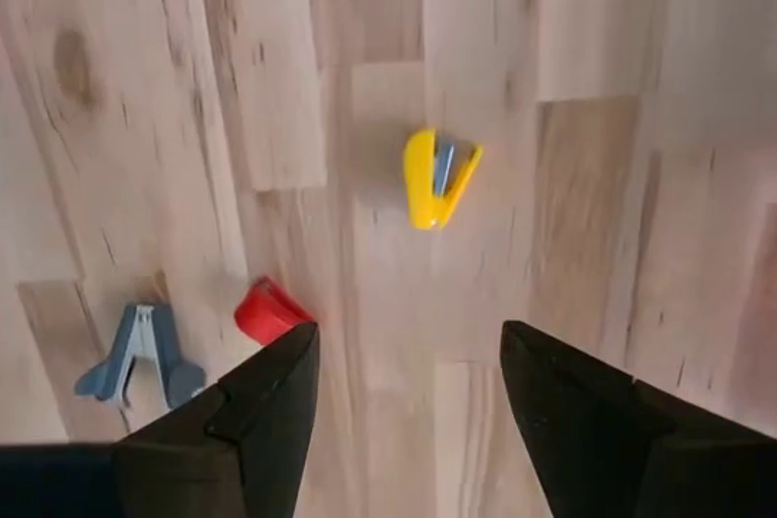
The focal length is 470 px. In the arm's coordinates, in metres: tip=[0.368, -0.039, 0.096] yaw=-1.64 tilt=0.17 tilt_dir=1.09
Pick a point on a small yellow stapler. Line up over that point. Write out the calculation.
Small yellow stapler: at (439, 177)
Going straight down, the gripper lands at: (430, 233)
Gap right in the picture ≈ 0.003 m
Gap up in the picture ≈ 0.026 m
Picture right, in the arm's axes = (cos(yaw), sin(yaw)) = (cos(-1.64), sin(-1.64)) = (-0.069, -0.998)
Picture up, in the arm's axes = (-sin(yaw), cos(yaw)) = (0.998, -0.069)
Move = gap right × picture right + gap up × picture up = 0.003 × (-0.069, -0.998) + 0.026 × (0.998, -0.069) = (0.026, -0.005) m
Goal = tip + move = (0.368, -0.039) + (0.026, -0.005) = (0.394, -0.044) m
Distance to move = √(0.026² + (-0.005)²) = 0.026 m
Lined up to begin with (within 0.02 m)? 0.026 ≥ 0.02, so no
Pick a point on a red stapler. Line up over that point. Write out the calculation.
Red stapler: at (271, 308)
Going straight down, the gripper lands at: (430, 233)
Gap right in the picture ≈ -0.071 m
Gap up in the picture ≈ -0.034 m
Picture right, in the arm's axes = (cos(yaw), sin(yaw)) = (cos(-1.64), sin(-1.64)) = (-0.069, -0.998)
Picture up, in the arm's axes = (-sin(yaw), cos(yaw)) = (0.998, -0.069)
Move = gap right × picture right + gap up × picture up = -0.071 × (-0.069, -0.998) + (-0.034) × (0.998, -0.069) = (-0.029, 0.073) m
Goal = tip + move = (0.368, -0.039) + (-0.029, 0.073) = (0.339, 0.034) m
Distance to move = √((-0.029)² + 0.073²) = 0.079 m
Lined up to begin with (within 0.02 m)? 0.079 ≥ 0.02, so no
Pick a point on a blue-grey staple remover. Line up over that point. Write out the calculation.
Blue-grey staple remover: at (169, 343)
Going straight down, the gripper lands at: (430, 233)
Gap right in the picture ≈ -0.131 m
Gap up in the picture ≈ -0.061 m
Picture right, in the arm's axes = (cos(yaw), sin(yaw)) = (cos(-1.64), sin(-1.64)) = (-0.069, -0.998)
Picture up, in the arm's axes = (-sin(yaw), cos(yaw)) = (0.998, -0.069)
Move = gap right × picture right + gap up × picture up = -0.131 × (-0.069, -0.998) + (-0.061) × (0.998, -0.069) = (-0.052, 0.135) m
Goal = tip + move = (0.368, -0.039) + (-0.052, 0.135) = (0.316, 0.096) m
Distance to move = √((-0.052)² + 0.135²) = 0.145 m
Lined up to begin with (within 0.02 m)? 0.145 ≥ 0.02, so no
